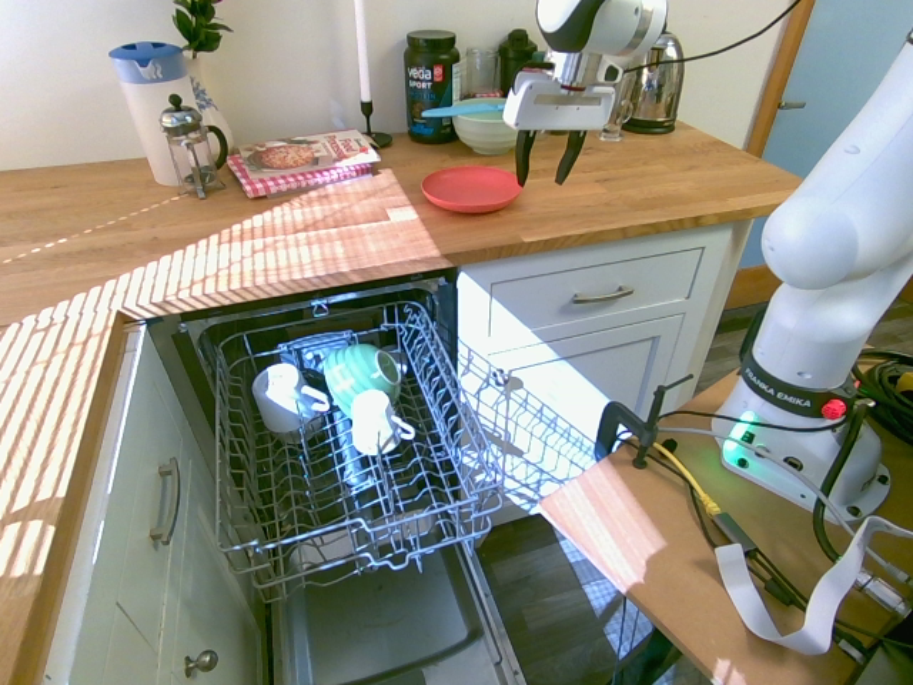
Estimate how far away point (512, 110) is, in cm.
83.7
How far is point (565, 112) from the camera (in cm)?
87.7
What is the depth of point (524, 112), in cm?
83.9
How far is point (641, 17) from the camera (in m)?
0.70
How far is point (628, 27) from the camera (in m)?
0.71
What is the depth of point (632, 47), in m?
0.74
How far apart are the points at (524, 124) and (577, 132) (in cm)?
11.9
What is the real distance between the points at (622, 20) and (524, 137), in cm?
22.7
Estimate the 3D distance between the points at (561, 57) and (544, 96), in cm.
5.7
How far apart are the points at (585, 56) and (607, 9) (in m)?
0.13
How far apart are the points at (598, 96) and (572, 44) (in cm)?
21.2
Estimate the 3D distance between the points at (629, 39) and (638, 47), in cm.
2.7
